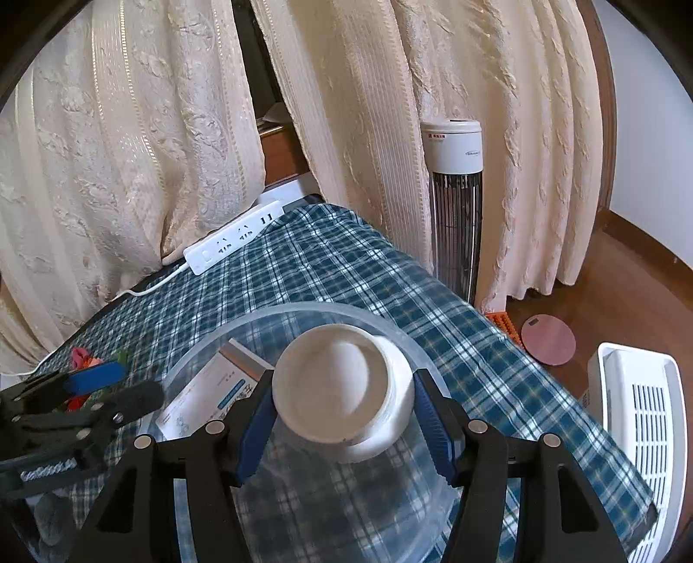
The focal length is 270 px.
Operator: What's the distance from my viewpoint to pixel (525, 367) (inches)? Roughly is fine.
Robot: Close to 6 inches.
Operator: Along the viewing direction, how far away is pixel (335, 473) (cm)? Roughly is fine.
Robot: Its depth is about 14 centimeters.
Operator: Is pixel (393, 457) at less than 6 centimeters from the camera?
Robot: no
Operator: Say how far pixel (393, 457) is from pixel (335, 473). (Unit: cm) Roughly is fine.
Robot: I get 4 centimeters.
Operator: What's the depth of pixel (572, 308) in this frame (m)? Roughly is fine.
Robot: Looks like 0.94 meters.
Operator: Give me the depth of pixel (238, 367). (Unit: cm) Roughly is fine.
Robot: Depth: 18 centimeters.
